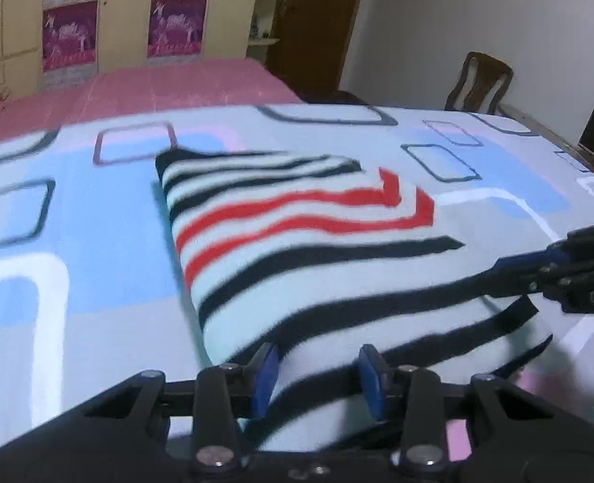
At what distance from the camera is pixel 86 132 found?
1.291ft

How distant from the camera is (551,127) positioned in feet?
4.693

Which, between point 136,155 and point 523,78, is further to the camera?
point 523,78

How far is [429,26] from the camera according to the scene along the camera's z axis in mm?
1925

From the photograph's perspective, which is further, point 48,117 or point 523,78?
point 523,78

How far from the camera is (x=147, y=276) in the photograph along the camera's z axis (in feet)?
0.723

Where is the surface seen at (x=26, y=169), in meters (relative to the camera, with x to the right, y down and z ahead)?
(-0.316, -0.088, 0.312)

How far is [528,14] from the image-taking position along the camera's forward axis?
1305 mm

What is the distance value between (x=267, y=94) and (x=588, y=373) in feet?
4.775

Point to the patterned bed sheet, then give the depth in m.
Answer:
[19,241], 0.224 m

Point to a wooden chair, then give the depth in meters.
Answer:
[478,84], 1.745 meters

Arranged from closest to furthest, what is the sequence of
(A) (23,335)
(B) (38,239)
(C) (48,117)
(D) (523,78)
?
(A) (23,335)
(B) (38,239)
(C) (48,117)
(D) (523,78)

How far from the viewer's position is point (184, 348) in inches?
7.17

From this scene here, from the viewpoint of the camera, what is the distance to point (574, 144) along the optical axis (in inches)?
51.79

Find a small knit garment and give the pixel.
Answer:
[311,251]

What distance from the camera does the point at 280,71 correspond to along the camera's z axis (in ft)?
8.395

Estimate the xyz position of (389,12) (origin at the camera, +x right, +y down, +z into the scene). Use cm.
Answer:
(66.1, -173.5, 216.0)

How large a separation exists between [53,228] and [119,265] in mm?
89

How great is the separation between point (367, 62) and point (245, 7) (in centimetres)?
107.4

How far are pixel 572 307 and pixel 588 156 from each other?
165.4 cm
